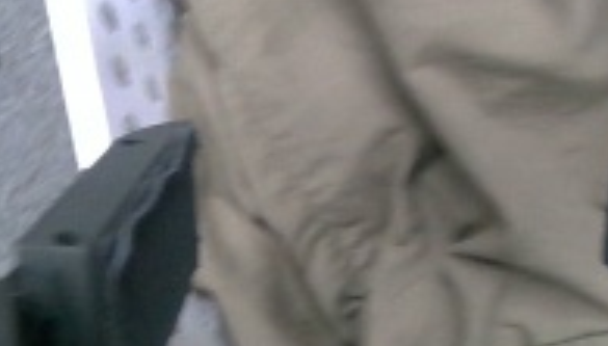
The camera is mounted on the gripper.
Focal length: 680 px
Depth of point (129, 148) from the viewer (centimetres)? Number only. 9.7
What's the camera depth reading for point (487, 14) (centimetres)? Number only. 15.5
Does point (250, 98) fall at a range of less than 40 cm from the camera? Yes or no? Yes.
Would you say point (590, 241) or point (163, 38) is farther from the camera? point (163, 38)
